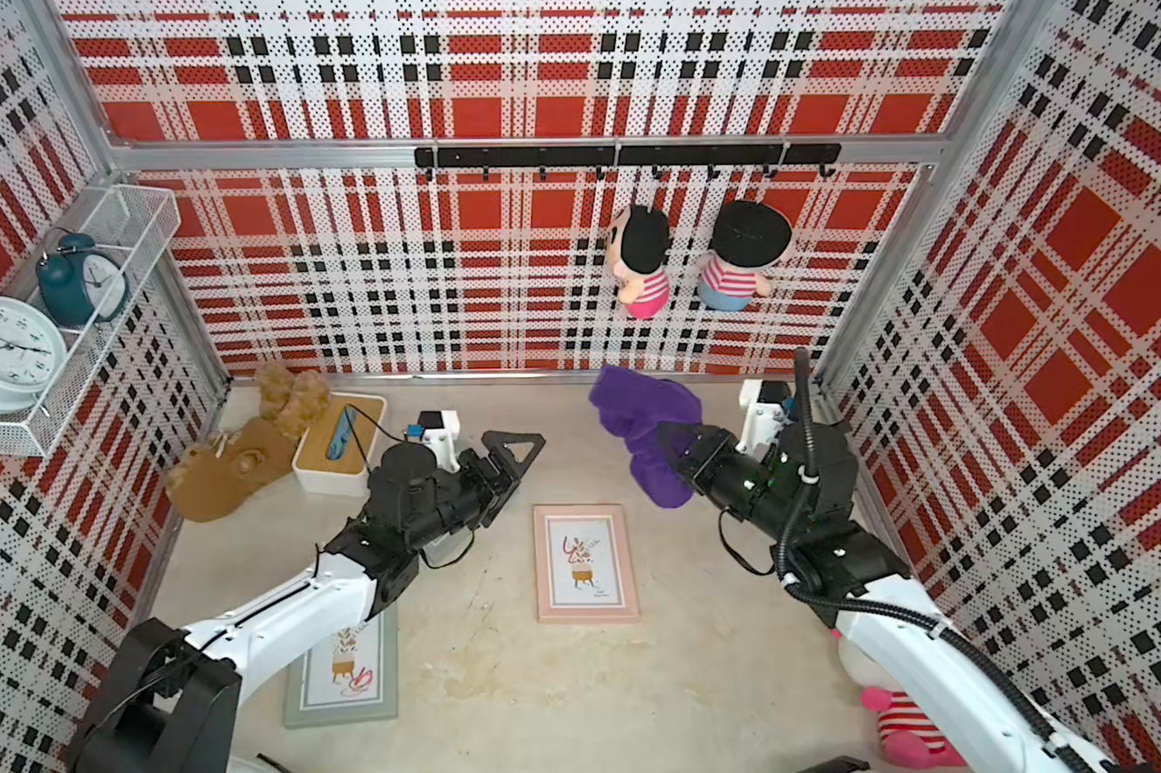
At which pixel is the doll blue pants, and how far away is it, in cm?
(712, 298), 102.5 cm
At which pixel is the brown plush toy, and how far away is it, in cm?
(220, 474), 98.2 cm
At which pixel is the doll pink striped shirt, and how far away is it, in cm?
(637, 236), 96.9 cm
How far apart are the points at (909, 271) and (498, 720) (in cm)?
94.5
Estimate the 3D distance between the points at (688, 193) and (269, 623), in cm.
86.3
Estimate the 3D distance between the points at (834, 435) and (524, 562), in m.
0.529
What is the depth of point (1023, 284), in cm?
81.8
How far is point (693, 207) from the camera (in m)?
1.015
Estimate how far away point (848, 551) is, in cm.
56.6
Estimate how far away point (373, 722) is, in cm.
84.2
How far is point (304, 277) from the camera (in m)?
1.112
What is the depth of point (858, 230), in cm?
104.3
